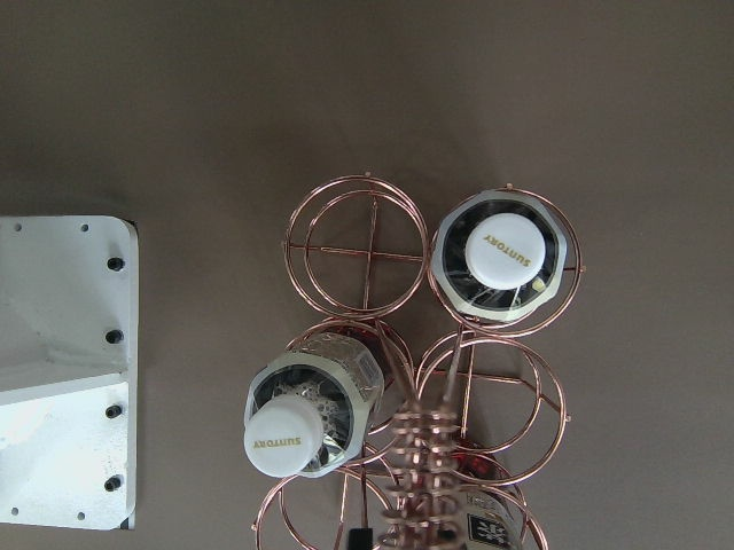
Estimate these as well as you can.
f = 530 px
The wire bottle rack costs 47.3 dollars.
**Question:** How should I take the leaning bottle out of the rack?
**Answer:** Grip it firmly around its body and ease it out along the direction it leans, so it doesn't catch on the wire rings.

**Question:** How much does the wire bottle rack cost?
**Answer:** The wire bottle rack costs 47.3 dollars.

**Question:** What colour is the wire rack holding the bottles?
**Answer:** The wire rack is a shiny copper colour.

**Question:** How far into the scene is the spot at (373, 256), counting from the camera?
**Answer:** About 43.2 centimetres from the camera.

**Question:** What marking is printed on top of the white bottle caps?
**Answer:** The word SUNTORY in gold letters

